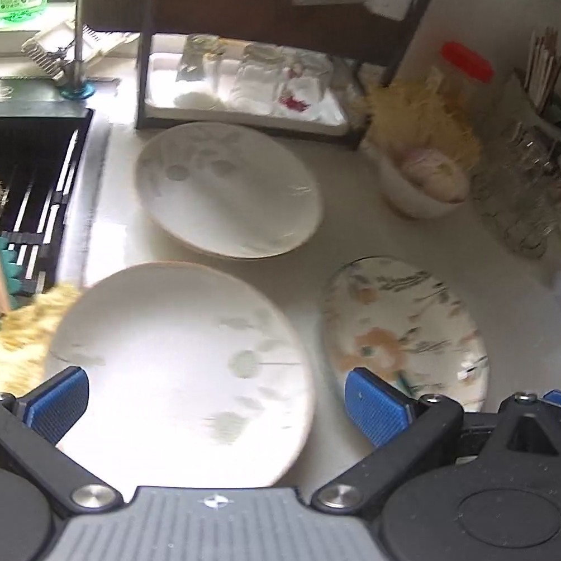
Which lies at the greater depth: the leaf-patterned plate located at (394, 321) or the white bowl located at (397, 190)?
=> That would be the white bowl.
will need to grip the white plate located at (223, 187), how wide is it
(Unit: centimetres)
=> About 18cm across.
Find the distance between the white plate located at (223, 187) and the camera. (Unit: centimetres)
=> Close to 43cm.
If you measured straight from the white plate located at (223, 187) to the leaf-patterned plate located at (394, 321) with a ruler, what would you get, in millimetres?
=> Looks like 218mm.
